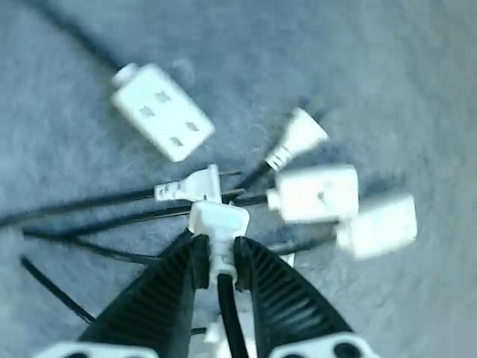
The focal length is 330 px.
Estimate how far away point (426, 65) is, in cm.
23.7
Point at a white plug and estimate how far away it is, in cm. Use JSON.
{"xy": [218, 222], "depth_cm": 13.3}
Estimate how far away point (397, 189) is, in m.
0.246
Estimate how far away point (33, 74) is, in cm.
17.8
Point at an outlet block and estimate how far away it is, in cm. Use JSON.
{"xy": [162, 112], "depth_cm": 18.1}
